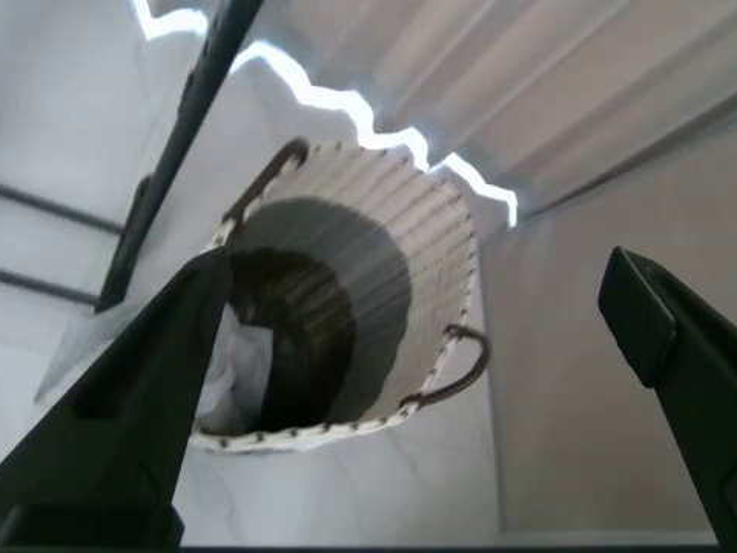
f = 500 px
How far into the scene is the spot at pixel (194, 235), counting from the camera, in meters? 0.983 m
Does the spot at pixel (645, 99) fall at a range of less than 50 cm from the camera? No
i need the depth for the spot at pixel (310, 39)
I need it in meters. 1.199 m
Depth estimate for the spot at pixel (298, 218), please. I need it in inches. 31.8 in
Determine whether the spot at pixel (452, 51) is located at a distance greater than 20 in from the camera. Yes
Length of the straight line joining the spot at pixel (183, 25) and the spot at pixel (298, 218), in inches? 26.2 in
